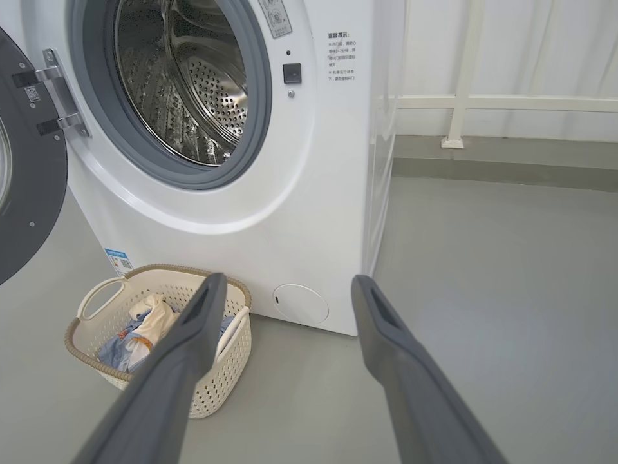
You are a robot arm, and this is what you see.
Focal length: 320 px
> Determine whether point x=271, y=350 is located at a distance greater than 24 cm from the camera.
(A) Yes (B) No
(A)
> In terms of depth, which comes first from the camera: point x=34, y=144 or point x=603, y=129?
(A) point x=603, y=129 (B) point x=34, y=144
(B)
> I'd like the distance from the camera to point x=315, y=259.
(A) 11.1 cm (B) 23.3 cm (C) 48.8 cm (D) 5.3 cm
(C)
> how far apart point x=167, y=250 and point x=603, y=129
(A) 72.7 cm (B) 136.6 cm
(B)
